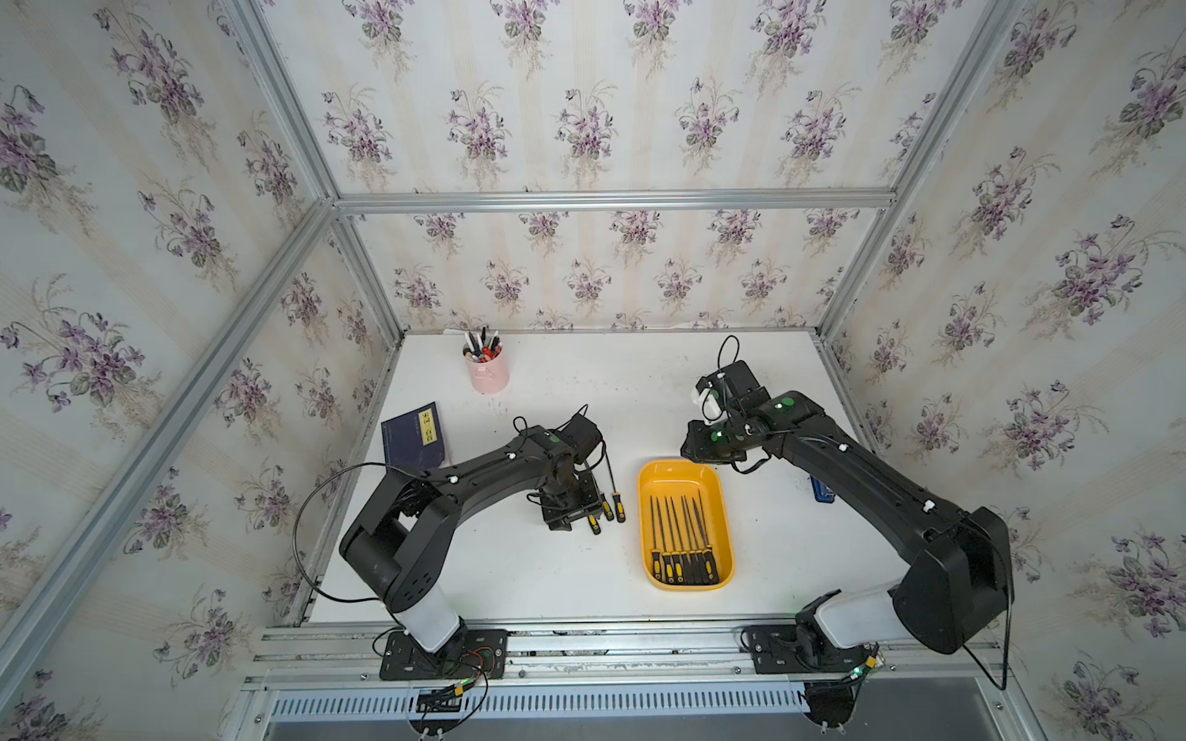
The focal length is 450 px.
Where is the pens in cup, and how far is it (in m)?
(480, 348), 1.061 m
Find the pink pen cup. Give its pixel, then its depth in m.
(491, 376), 1.038 m
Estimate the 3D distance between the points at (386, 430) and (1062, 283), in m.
1.237
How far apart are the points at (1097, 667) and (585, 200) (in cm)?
110.6
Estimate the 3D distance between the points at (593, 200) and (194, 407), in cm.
76.4
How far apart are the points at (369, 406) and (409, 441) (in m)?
0.217
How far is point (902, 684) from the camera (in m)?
0.732
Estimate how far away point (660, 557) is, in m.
0.845
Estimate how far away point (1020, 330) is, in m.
0.730
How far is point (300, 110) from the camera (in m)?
0.820
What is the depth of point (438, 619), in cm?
59.9
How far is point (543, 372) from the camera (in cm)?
114.4
